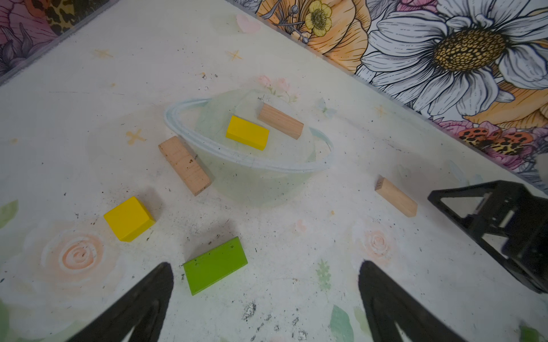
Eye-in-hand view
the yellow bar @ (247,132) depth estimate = 11.3 inches.
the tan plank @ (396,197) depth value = 13.1 inches.
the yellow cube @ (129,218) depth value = 7.6 inches.
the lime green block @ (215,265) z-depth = 7.9 inches.
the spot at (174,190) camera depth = 9.6 inches.
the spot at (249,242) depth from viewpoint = 9.7 inches.
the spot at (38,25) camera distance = 11.2 inches.
